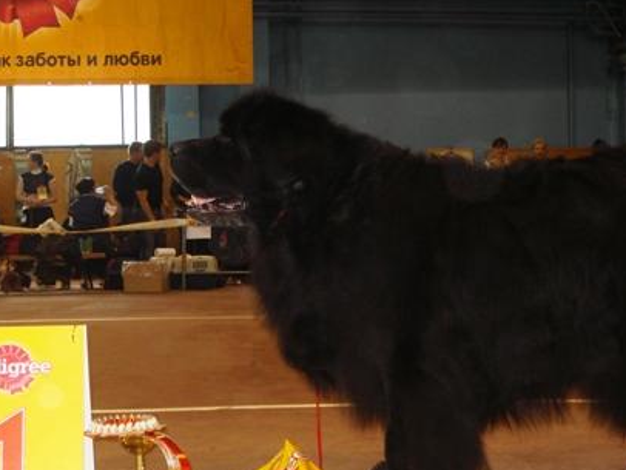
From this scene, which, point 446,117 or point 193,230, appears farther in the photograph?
point 446,117

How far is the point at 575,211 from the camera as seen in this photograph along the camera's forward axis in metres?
2.93

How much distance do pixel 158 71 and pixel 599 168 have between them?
737 cm

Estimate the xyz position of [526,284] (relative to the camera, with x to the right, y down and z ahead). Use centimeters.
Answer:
(66, 15, 285)

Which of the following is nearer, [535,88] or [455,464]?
[455,464]

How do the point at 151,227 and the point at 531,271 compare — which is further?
the point at 151,227

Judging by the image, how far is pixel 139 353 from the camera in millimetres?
6668

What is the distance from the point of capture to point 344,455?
3825 mm

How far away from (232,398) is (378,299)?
2504 millimetres

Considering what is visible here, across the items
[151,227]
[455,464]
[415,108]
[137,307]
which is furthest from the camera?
[415,108]

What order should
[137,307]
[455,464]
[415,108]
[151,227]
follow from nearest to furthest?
[455,464] → [137,307] → [151,227] → [415,108]

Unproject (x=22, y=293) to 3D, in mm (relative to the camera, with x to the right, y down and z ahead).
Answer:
(-3981, 803, 12547)

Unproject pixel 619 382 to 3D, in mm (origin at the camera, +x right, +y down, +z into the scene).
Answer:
(1013, 490, 3047)

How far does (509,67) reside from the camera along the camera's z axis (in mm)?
17130

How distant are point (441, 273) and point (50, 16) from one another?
7906 mm

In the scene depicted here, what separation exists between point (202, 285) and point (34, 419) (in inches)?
401

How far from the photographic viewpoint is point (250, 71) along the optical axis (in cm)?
999

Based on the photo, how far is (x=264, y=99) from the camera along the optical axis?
10.0 ft

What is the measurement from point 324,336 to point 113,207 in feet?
36.3

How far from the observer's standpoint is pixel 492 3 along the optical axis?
17.0 m

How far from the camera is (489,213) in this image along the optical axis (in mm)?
2912

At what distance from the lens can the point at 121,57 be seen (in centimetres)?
982

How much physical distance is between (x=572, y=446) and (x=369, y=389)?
1496mm
